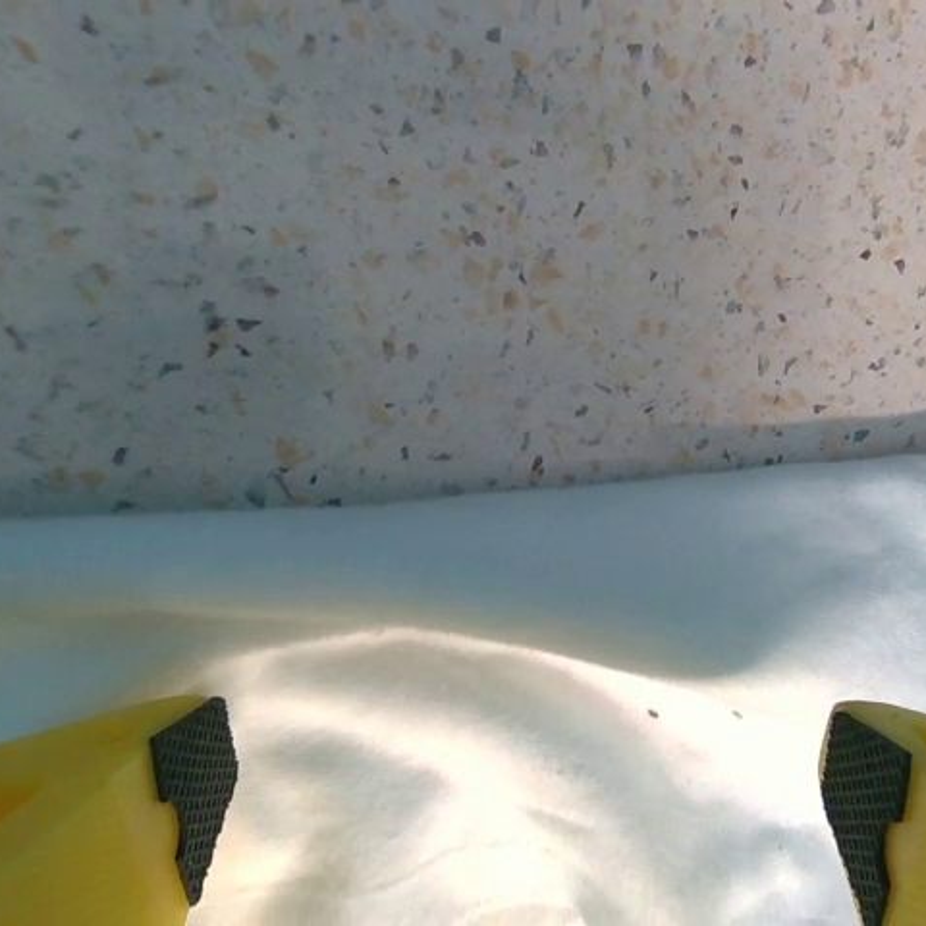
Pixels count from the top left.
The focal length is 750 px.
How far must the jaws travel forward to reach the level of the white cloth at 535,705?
I'd say 22 mm.
